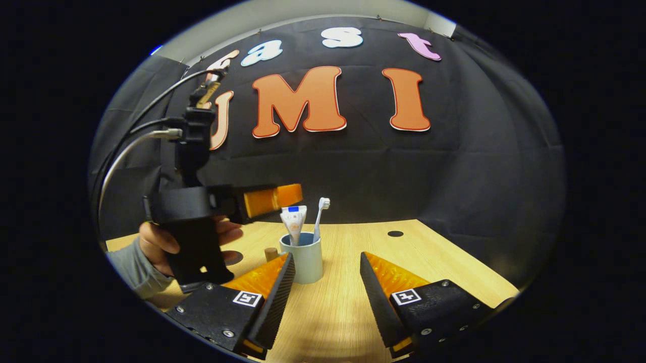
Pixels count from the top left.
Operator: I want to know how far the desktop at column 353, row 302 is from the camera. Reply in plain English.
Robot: Maybe 18.5 centimetres.
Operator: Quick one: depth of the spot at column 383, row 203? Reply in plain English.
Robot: The spot at column 383, row 203 sits about 57.0 centimetres away.
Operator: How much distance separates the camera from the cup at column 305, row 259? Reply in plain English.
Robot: 24.2 centimetres or so.
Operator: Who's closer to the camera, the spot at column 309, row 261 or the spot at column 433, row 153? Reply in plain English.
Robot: I'd say the spot at column 309, row 261.
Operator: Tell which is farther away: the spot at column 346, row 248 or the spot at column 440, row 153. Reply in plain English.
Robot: The spot at column 440, row 153 lies farther out.
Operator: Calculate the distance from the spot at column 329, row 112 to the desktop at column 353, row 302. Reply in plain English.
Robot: Looks like 58.3 centimetres.
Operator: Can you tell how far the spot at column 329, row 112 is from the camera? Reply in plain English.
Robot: Somewhere near 50.2 centimetres.
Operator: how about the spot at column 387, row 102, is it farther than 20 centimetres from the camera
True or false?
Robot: true
